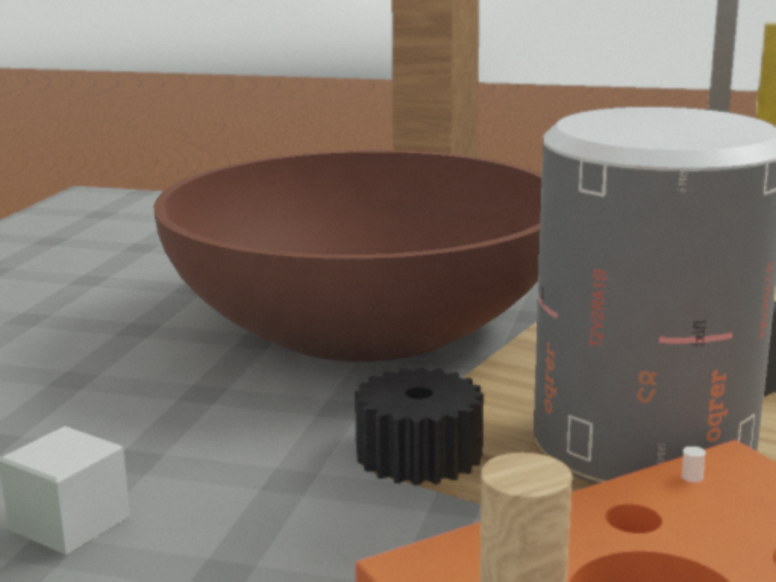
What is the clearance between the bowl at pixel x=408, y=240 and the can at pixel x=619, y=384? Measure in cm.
2.9
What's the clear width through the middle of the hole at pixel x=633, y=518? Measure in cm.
1.5
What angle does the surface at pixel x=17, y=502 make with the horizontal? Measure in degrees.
90
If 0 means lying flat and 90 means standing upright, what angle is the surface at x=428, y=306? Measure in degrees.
63
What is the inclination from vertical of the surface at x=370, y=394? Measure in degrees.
88
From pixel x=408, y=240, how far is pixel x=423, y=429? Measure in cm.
20.3
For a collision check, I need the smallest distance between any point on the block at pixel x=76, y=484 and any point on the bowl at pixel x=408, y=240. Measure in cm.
9.0
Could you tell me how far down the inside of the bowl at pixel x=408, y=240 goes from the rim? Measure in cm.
5.2
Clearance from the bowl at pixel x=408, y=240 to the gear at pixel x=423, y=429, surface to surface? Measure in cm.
2.5
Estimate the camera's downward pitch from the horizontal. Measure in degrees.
20
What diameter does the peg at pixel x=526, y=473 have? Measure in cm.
1.8
